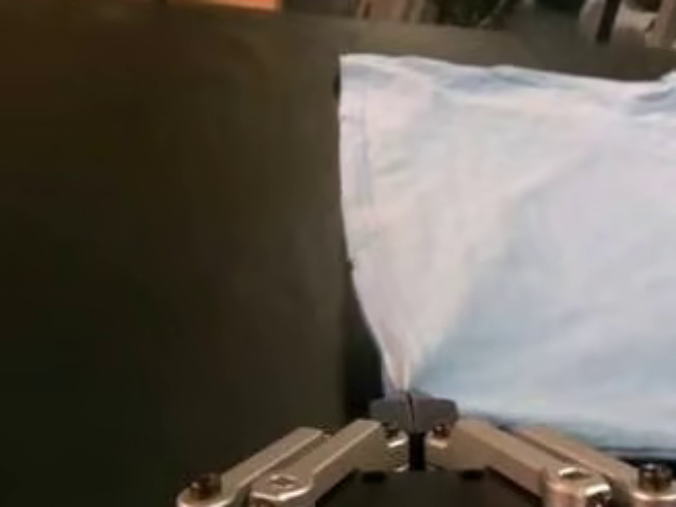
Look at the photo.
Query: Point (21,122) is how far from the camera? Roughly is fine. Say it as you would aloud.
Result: Forty-five centimetres.
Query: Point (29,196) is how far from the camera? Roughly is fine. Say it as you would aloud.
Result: Thirty-eight centimetres.
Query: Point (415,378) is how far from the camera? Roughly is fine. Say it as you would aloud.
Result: Twenty-eight centimetres.
